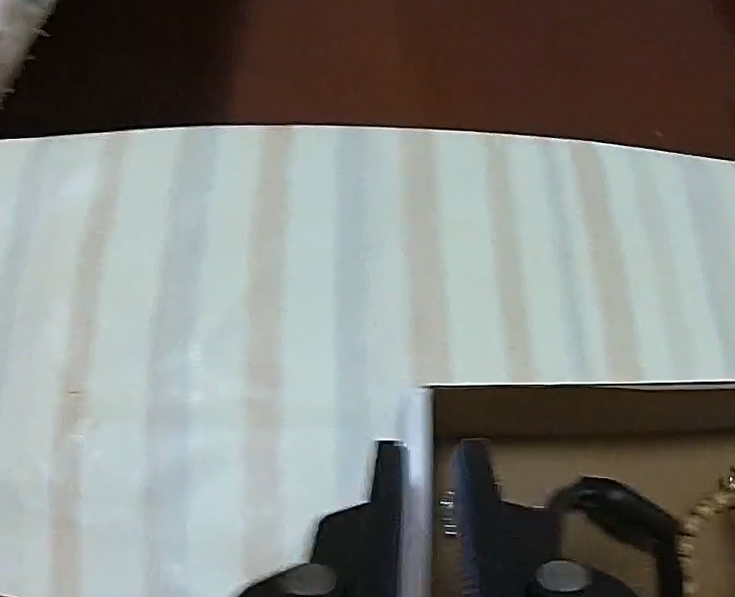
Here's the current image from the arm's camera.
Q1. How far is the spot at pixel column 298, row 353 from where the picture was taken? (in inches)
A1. 9.4 inches.

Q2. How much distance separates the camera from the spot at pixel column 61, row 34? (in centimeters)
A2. 89.7 centimeters.

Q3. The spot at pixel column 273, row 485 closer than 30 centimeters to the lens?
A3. Yes.

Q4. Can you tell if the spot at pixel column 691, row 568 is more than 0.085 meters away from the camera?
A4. Yes.

